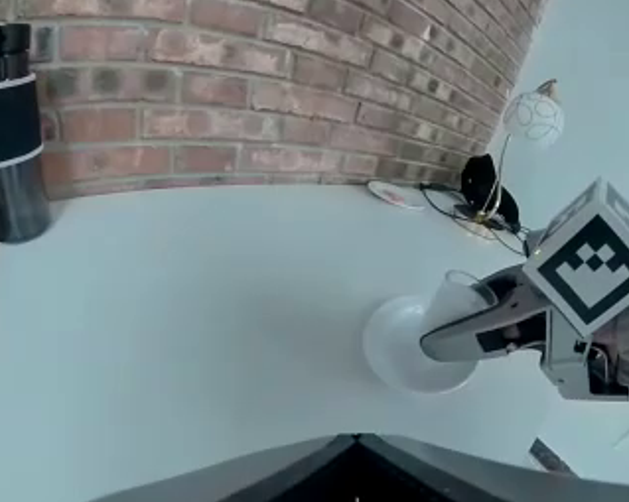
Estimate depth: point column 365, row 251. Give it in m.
0.463 m.
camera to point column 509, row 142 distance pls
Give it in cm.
92.0 cm.
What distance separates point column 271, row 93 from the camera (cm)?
52.0 cm.
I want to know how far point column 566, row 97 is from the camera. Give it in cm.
73.7 cm.
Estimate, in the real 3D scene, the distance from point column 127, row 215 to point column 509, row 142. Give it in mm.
1141 mm.
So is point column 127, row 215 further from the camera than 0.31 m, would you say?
Yes.
